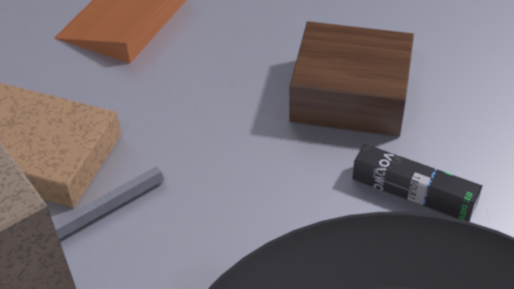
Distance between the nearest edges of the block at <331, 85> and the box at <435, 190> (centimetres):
2.2
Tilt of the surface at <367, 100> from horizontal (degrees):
90
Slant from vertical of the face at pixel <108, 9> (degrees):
74
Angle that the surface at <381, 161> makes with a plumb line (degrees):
90
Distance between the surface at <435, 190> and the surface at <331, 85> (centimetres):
8.1
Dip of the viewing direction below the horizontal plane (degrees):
47
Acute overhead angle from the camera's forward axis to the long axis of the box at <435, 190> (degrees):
61
